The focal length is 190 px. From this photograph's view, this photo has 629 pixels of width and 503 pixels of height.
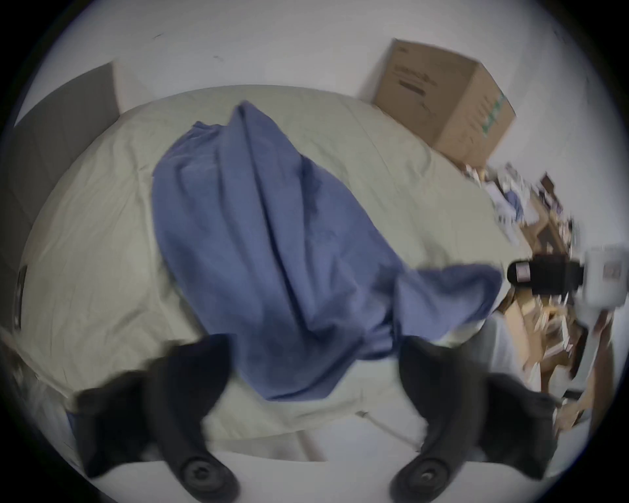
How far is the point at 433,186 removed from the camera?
0.372m

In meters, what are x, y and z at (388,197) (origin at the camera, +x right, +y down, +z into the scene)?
(0.121, -0.090, 0.285)

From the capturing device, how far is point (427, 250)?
24.9cm

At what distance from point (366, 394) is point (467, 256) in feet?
1.017

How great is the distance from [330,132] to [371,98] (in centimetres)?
92.2

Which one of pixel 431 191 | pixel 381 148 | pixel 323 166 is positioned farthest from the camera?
pixel 381 148

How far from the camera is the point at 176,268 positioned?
5.52 inches

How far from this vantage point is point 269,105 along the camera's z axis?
1.372ft

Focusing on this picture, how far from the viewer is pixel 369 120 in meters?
0.542

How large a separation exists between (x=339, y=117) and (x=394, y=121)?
0.418m

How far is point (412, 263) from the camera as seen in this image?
0.227 meters

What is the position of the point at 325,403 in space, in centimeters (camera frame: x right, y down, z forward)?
(0.9, 12.6, 12.1)

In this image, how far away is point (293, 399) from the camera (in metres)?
0.107

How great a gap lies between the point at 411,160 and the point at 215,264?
51.2cm

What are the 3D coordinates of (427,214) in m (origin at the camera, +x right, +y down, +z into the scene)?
(0.207, -0.069, 0.297)

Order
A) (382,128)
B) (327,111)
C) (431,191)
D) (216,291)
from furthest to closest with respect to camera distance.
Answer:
(382,128) > (327,111) > (431,191) > (216,291)

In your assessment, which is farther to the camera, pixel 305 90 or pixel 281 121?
pixel 305 90

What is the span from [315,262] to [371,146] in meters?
0.377

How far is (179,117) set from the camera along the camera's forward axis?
317 millimetres

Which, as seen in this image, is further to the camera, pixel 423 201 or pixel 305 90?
pixel 305 90

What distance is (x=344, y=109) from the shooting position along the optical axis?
54.0 centimetres

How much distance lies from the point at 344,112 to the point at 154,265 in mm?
682

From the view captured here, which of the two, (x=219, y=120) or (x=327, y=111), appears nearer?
(x=219, y=120)
